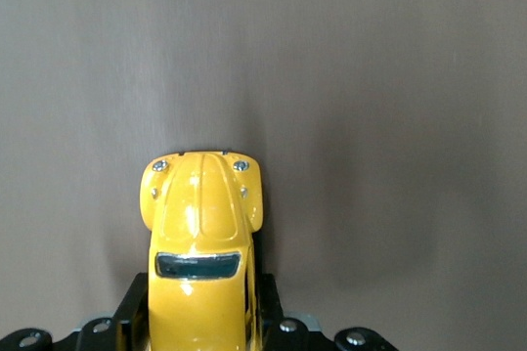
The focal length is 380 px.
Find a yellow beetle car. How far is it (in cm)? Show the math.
Pixel: (199, 196)
Endpoints: (149, 266), (254, 266)
Size in the image = 254 - 149 = 105 px
Actual size: about 3.7 cm
Depth = focal length * actual size / size in the image = 380 * 3.7 / 105 = 13.4 cm
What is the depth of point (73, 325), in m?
0.16
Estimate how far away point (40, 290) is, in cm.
16.3
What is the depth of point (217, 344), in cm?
12.4
